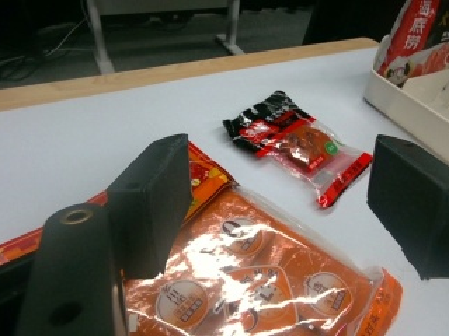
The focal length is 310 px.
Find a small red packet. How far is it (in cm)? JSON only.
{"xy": [274, 129], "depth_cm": 36.1}
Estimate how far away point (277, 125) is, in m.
0.367
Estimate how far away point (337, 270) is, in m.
0.239
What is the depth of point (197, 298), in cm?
20.7
